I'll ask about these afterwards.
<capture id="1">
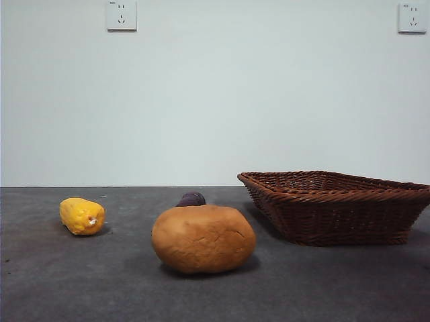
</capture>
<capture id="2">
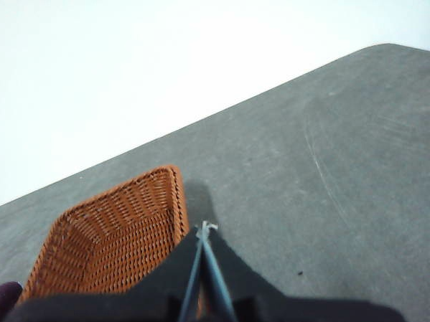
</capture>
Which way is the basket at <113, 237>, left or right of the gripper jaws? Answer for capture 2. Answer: Left.
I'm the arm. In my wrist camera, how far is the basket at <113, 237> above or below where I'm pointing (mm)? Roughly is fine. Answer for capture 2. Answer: 180 millimeters down.
